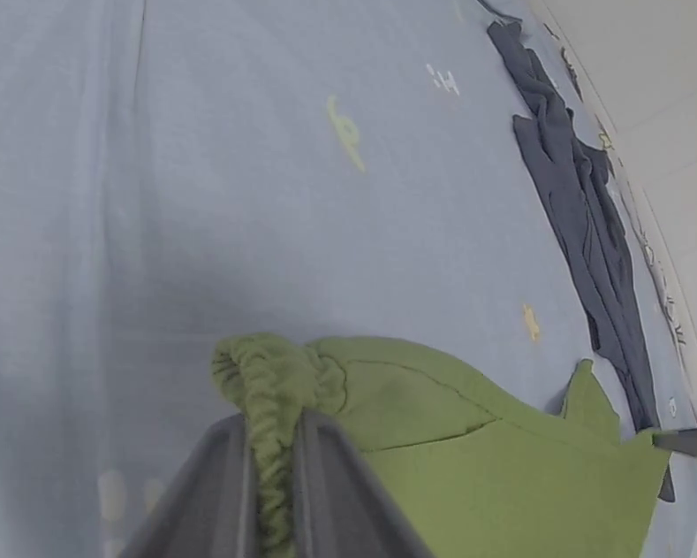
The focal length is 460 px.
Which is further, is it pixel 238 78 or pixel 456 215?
pixel 456 215

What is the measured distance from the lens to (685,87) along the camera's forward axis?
0.820 metres

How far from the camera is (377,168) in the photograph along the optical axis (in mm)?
291

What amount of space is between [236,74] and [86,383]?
0.571 feet

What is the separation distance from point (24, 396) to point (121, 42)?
0.160 metres

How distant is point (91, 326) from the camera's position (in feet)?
0.461

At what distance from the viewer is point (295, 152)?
0.786 ft

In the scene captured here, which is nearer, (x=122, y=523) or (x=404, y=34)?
(x=122, y=523)

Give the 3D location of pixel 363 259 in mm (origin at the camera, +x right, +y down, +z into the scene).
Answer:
(8, -11, 251)

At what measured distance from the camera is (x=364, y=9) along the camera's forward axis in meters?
0.362

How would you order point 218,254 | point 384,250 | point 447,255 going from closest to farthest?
point 218,254 < point 384,250 < point 447,255

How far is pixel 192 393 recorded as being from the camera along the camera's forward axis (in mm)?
161

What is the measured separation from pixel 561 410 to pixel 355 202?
0.786 feet

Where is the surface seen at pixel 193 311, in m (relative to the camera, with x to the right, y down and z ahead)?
(-0.059, 0.014, 0.171)

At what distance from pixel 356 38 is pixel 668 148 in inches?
33.96

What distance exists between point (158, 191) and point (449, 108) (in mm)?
317

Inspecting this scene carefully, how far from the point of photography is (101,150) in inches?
6.23

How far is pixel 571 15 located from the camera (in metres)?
0.982

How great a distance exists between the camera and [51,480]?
0.119m

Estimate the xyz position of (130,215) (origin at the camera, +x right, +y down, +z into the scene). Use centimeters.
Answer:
(-8.3, -2.3, 16.1)

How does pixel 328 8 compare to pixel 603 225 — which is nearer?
pixel 328 8

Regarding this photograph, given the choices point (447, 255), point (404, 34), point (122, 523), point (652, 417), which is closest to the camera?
point (122, 523)

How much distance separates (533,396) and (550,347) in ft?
0.229
